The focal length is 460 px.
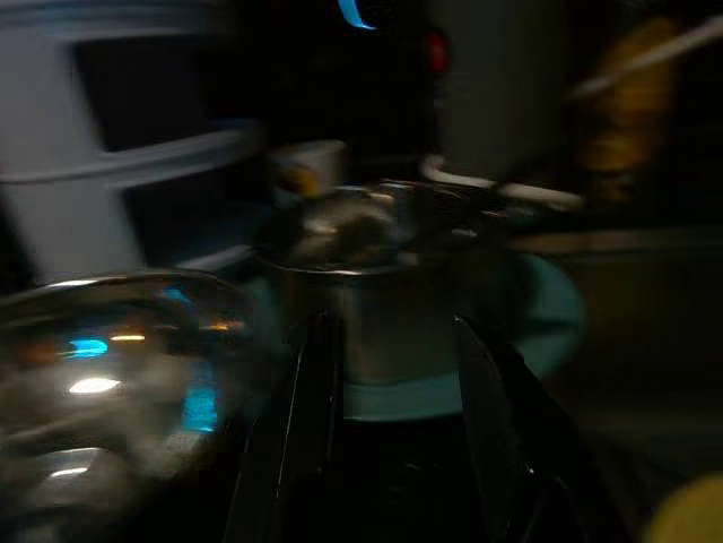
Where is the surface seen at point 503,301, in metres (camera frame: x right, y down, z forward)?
(0.079, 0.022, 0.250)

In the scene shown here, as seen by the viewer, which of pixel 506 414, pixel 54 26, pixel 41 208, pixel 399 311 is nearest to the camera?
pixel 506 414

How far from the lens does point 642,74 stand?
0.405 m

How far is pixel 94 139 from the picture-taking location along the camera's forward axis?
12.82 inches

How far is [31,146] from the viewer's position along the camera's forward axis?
1.079 ft

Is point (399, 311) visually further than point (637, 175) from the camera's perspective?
No

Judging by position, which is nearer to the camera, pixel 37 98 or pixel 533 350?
pixel 533 350

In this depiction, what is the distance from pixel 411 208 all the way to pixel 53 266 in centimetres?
29.9

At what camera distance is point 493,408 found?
0.268 feet

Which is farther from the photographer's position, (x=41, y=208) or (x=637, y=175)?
(x=637, y=175)

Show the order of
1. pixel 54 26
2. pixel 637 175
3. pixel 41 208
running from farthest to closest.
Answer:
pixel 637 175 > pixel 41 208 > pixel 54 26

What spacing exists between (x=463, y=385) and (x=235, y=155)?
0.338 meters

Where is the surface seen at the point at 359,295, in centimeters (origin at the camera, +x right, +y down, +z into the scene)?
(0.0, 1.5, 20.6)

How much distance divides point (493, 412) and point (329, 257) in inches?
9.04

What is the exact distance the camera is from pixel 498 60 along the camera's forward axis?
1.214ft

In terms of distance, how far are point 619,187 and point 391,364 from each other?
36.5cm

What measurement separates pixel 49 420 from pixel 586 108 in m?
0.484

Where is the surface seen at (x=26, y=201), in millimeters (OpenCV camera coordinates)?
(-259, -46, 354)

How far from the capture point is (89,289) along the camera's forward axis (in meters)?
0.199

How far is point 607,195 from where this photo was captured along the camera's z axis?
46.3 centimetres

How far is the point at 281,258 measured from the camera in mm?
273

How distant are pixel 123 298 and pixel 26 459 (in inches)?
2.63

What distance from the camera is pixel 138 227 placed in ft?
1.208
